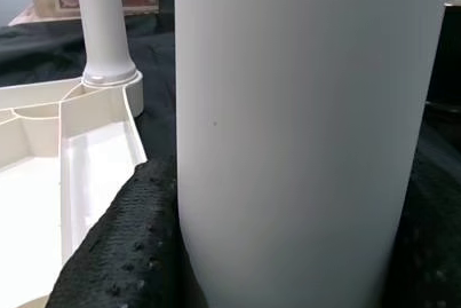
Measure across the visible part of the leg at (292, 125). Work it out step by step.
Actual size ≈ 3.5 cm
Edges: (177, 125), (419, 125)
Size in the image = 419 - 177 = 242 px
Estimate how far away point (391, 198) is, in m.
0.066
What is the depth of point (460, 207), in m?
0.068
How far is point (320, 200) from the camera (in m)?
0.062
